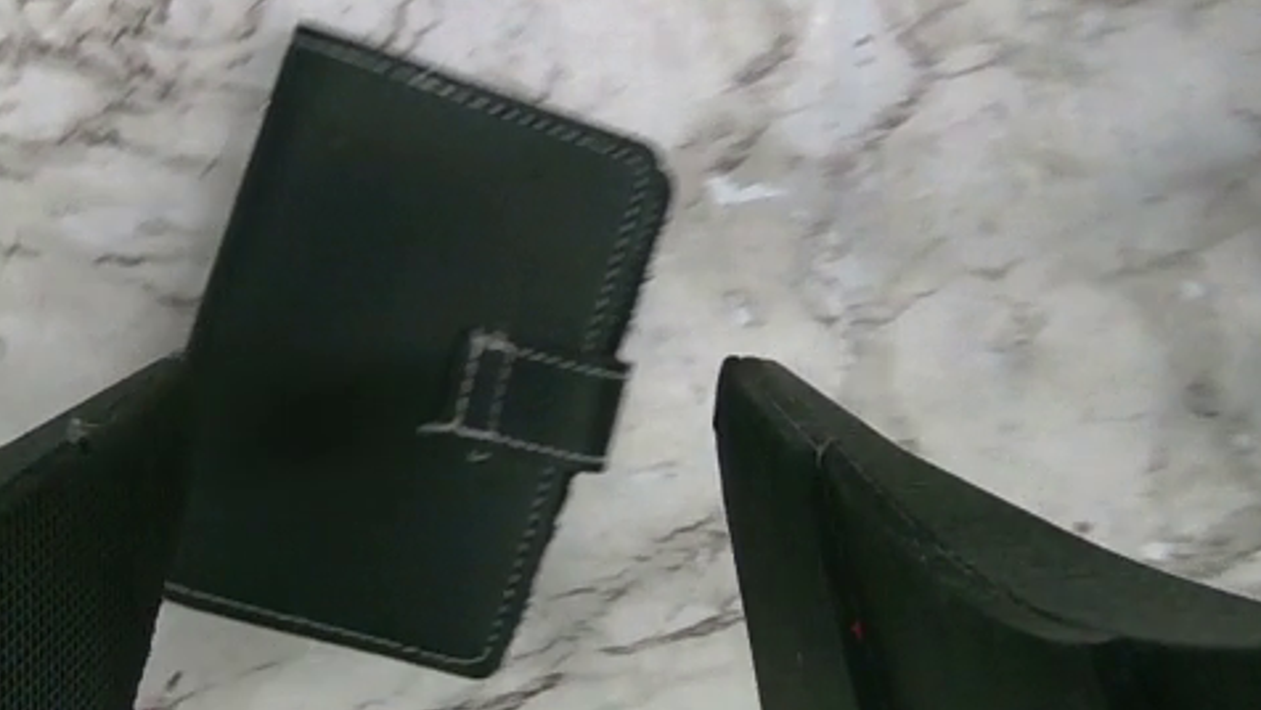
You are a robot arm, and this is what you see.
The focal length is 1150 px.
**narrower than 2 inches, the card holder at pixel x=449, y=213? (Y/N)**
N

